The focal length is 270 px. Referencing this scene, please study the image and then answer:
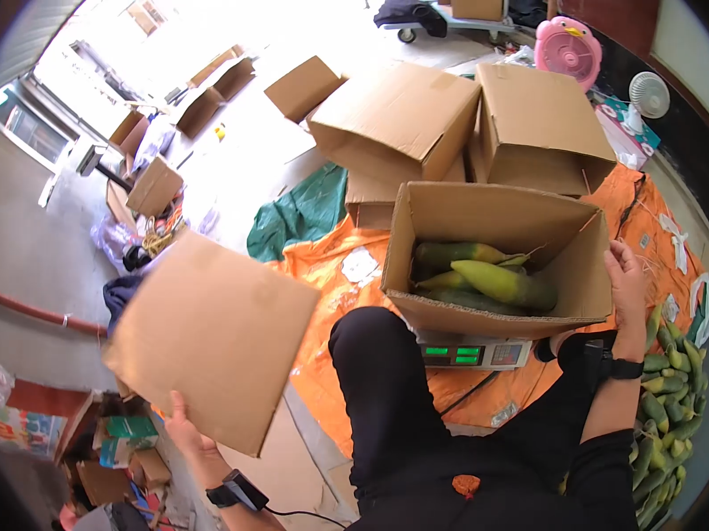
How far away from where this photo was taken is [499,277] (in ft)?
1.406

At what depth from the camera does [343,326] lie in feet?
1.383

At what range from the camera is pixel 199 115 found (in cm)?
165.7

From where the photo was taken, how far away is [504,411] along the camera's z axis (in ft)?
2.030

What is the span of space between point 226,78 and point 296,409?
2.337m

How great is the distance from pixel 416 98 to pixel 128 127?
8.361 ft

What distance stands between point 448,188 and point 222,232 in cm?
110.2

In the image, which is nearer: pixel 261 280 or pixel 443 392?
pixel 261 280

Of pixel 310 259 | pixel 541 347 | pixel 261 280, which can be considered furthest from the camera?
pixel 310 259

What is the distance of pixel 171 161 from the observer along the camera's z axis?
1788mm

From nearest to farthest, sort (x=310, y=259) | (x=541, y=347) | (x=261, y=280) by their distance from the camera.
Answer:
(x=261, y=280), (x=541, y=347), (x=310, y=259)

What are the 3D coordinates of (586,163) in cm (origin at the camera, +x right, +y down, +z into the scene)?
(69.2, -30.8, 55.0)

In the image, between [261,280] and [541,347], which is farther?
[541,347]

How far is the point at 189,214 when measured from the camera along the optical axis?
1.205 m

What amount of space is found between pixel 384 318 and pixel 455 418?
492 mm

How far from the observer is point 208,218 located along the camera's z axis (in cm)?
123.9

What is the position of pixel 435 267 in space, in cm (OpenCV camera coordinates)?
(16.8, 0.5, 55.2)

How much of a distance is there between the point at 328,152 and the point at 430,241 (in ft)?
1.488

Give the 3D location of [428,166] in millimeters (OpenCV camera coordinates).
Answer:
(155, -207, 531)

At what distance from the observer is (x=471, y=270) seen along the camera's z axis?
1.439 feet

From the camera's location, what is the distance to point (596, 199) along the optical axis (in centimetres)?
75.5

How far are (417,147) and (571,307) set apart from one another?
1.478ft

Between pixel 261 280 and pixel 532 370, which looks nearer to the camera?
pixel 261 280
